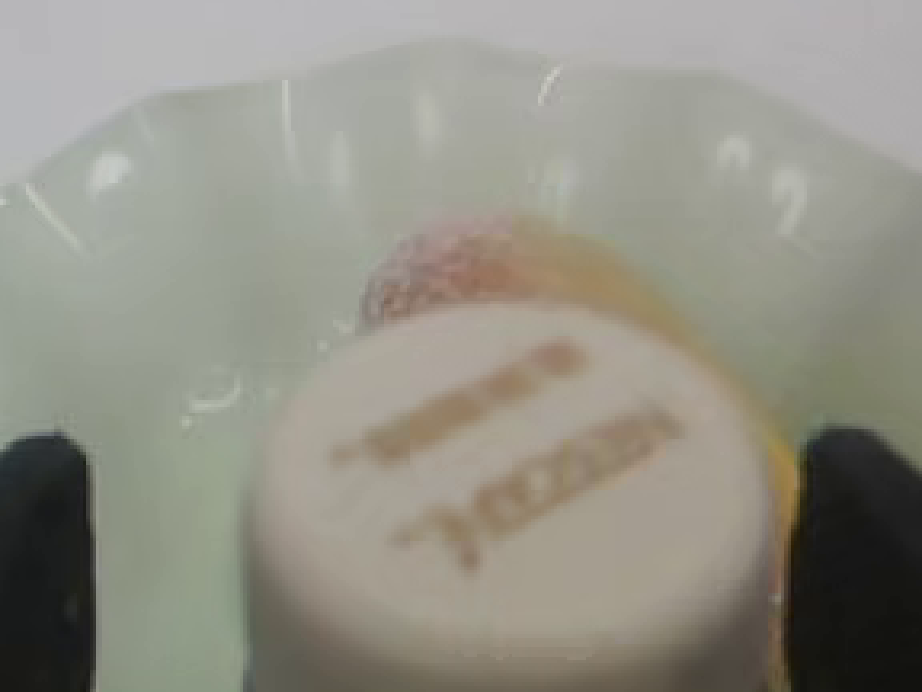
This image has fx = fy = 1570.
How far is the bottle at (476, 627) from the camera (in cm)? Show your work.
Actual size ≈ 3.0 cm
Endpoints: (248, 627), (769, 627)
Apparent size = 769 − 248 = 521 px
Distance from the camera = focal length × actual size / apparent size = 1570 × 3.0 / 521 = 9.0 cm
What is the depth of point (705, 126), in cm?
36.1
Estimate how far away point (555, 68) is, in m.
0.376
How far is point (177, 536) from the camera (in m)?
0.309
